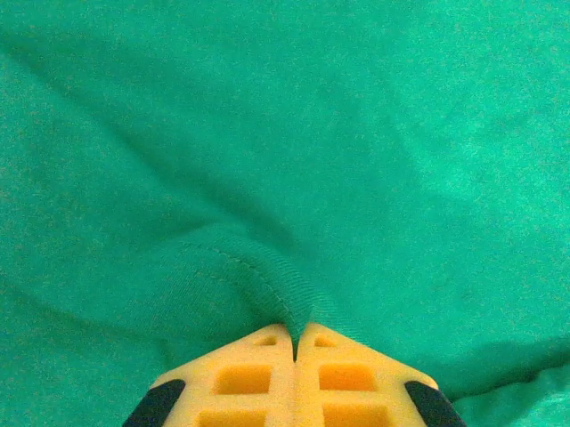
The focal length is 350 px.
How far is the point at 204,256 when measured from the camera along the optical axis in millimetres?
108

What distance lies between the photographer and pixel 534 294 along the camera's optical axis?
14.9 cm

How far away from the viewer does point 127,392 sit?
0.11 meters

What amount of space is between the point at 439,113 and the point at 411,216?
0.04 meters

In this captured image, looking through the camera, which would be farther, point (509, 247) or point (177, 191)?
point (509, 247)

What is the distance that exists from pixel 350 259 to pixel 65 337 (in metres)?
0.10

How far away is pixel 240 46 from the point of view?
0.12 m

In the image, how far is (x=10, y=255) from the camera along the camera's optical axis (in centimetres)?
10.1

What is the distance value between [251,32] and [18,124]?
0.249 ft

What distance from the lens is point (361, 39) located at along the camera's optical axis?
0.13 m

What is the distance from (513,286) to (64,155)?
0.17m

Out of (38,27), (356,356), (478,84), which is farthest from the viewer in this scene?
(478,84)

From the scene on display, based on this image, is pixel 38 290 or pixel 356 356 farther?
pixel 38 290

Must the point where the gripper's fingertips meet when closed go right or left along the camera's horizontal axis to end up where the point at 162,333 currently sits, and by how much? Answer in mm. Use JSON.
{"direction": "left", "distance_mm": 41}

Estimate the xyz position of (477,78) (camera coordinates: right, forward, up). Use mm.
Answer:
(75, 138, 54)

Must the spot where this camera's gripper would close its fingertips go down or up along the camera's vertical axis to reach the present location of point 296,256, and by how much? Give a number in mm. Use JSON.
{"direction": "up", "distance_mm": 20}

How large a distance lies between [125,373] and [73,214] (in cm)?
5.2

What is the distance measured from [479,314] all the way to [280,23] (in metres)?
0.14

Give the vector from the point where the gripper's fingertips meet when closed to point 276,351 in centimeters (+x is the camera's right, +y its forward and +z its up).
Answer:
(-0.4, -1.9, 0.6)

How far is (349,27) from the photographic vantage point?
124 mm

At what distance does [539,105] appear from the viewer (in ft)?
0.48

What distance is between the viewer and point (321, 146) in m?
0.12

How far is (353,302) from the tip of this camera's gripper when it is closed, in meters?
0.04

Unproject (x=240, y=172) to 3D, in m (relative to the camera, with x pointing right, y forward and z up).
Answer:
(-0.016, 0.117, 0.014)

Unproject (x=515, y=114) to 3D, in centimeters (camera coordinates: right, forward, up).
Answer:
(9.3, 14.3, 4.1)

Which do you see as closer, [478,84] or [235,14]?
[235,14]

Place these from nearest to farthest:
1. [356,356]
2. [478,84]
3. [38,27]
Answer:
1. [356,356]
2. [38,27]
3. [478,84]
